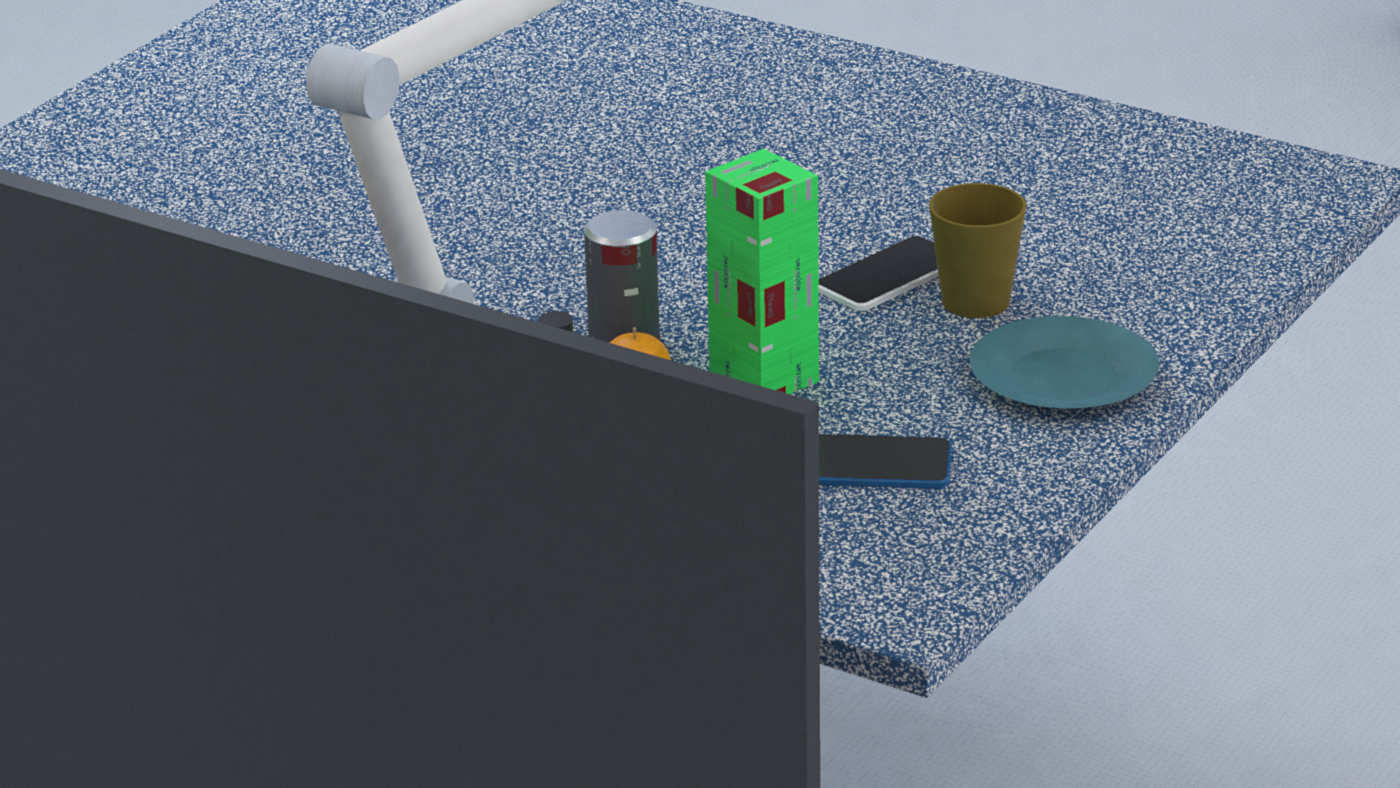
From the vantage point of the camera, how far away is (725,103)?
3.97 metres

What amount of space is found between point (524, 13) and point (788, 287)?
33.5 cm

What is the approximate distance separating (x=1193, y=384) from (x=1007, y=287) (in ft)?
0.70

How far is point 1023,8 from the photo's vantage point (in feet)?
19.41

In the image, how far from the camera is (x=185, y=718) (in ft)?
10.66

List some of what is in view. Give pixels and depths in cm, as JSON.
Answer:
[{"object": "cup", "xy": [976, 246], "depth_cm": 351.1}, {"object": "can", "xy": [621, 275], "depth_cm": 346.1}]

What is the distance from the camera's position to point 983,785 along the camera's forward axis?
4.15 metres

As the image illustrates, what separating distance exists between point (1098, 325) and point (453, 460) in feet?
2.63

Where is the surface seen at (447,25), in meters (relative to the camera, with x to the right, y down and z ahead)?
(-0.216, -0.315, 3.277)

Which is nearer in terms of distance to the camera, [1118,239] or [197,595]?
[197,595]

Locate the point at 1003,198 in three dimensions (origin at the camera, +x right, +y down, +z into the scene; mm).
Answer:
(282, -182, 3569)

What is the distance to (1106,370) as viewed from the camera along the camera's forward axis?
3463mm

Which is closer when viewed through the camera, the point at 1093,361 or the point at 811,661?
the point at 811,661

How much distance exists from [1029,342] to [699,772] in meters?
0.71

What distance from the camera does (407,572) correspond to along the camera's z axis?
302.3 centimetres

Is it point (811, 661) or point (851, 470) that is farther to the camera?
point (851, 470)

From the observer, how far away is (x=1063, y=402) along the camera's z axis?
3.40 m

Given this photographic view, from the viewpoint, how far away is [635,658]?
2.93m
